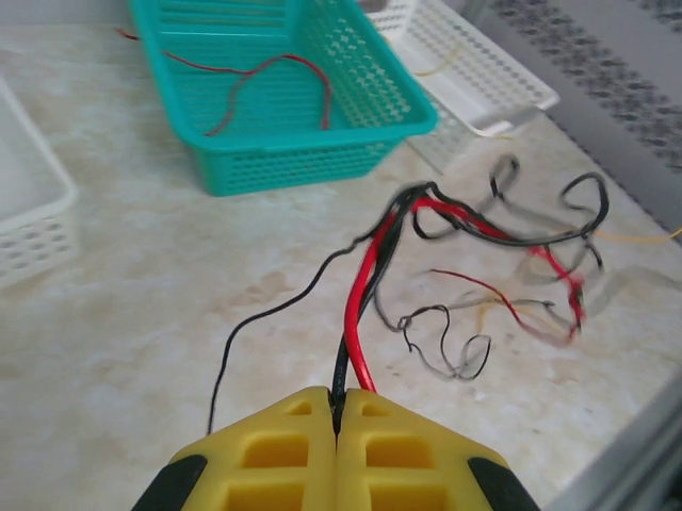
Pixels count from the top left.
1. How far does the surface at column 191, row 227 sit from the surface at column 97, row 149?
about 13 centimetres
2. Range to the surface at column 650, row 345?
about 48 centimetres
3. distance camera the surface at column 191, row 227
about 40 centimetres
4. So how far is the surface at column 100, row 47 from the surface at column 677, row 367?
about 77 centimetres
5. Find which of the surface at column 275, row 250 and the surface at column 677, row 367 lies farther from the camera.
the surface at column 677, row 367
